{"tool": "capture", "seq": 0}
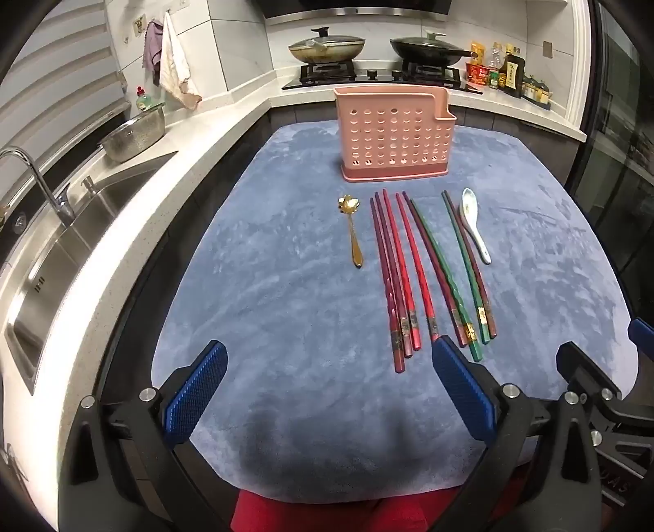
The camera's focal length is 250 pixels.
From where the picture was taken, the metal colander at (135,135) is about 52.0 centimeters away.
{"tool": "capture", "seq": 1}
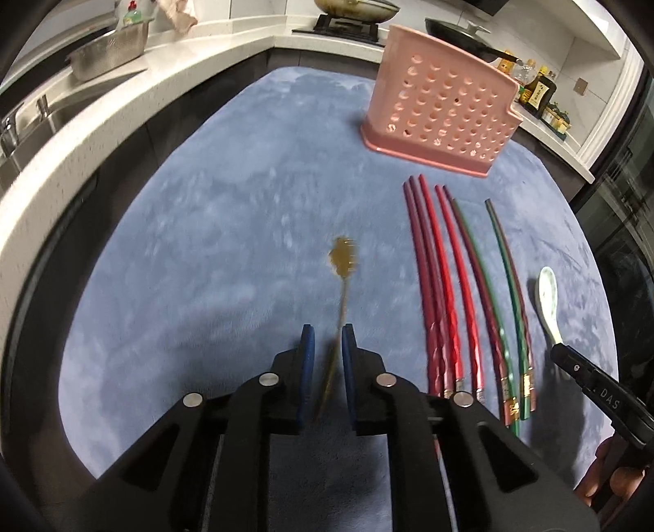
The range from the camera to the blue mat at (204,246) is 16.7 centimeters.
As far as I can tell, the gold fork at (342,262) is 17.2 centimeters from the camera.
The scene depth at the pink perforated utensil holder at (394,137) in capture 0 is 33.0 centimeters.
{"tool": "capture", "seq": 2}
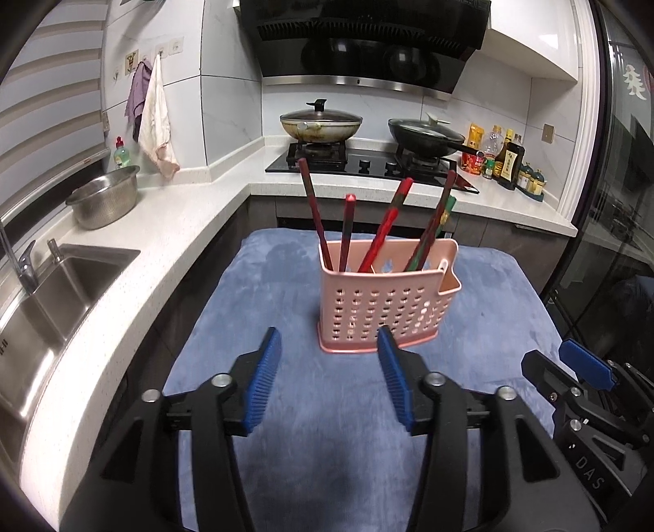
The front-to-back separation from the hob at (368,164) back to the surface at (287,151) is 21.7 centimeters.
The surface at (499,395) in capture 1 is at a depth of 13.9 centimeters.
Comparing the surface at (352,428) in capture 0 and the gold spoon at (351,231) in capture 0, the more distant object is the gold spoon at (351,231) in capture 0.
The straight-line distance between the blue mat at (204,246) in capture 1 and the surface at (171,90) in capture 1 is 26.1 centimeters.
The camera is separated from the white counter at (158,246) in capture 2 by 42.8 centimeters.
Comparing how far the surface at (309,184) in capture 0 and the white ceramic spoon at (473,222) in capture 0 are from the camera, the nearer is the white ceramic spoon at (473,222) in capture 0.
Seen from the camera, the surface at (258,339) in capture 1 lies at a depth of 14.1 centimeters.
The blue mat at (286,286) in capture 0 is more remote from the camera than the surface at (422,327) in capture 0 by 4.8 centimeters.
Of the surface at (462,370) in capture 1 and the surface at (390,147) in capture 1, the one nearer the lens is the surface at (462,370) in capture 1.
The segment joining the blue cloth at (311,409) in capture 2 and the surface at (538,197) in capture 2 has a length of 128.9 centimeters.
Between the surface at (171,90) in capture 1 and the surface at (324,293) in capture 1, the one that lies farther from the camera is the surface at (171,90) in capture 1.
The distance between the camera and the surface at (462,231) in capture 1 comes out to 21.6 centimeters.
